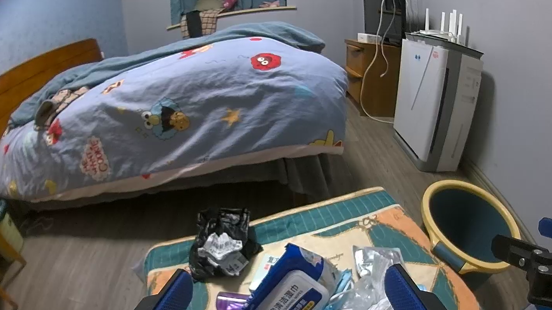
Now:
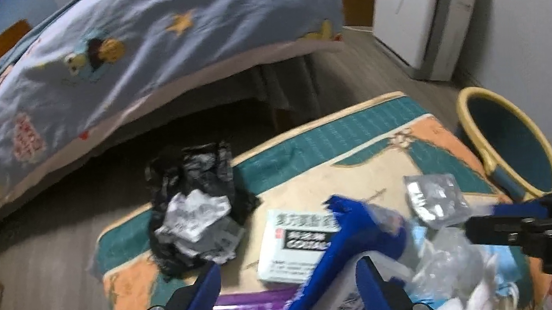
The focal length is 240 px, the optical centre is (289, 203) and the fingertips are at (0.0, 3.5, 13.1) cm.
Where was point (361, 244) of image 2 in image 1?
[294, 265]
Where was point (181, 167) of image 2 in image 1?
[219, 219]
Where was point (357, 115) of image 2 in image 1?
[339, 204]
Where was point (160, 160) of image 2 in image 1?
[207, 212]
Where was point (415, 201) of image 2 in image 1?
[357, 262]
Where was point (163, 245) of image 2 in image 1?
[199, 258]
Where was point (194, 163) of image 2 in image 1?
[227, 218]
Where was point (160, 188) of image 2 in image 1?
[204, 227]
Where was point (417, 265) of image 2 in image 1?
[336, 290]
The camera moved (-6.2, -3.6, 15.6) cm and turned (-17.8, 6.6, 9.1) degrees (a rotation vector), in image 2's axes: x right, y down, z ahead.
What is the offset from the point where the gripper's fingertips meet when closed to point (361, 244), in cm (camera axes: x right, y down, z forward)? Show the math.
Same point in image 1: (294, 265)
Lens distortion: small
With the camera's turn undone = (294, 265) rotated by (17.8, -6.6, -9.1) degrees = (270, 190)
Shift in x = 270 - 361 = -91 px
Pixels from centre = 270 - 289 = -19 px
Depth = (focal length · move right - pixels from centre · move ahead) / shift = (240 · (-6.2) - (-19) · 15.6) / (-91) = (-1488 - (-296.4)) / (-91) = -1191.6 / (-91) = 13.1 cm
Right of the camera ≈ 4.1 cm
Down from the camera ≈ 2.3 cm
From the fingertips = (right, down, depth) - fingertips = (4.1, 2.3, 13.1) - (0.0, 3.5, 13.1) = (4.1, -1.2, 0.0) cm
Is that point where the fingertips would close? maybe
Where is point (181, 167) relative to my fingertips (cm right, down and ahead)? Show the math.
Same point in image 1: (219, 219)
Lens distortion: too large to triangulate
Estimated depth ≈ 23.3 cm
Right of the camera ≈ -11.4 cm
Down from the camera ≈ -3.7 cm
From the fingertips = (right, down, depth) - fingertips = (-11.4, -3.7, 23.3) - (0.0, 3.5, 13.1) = (-11.4, -7.2, 10.2) cm
Is that point where the fingertips would close? no
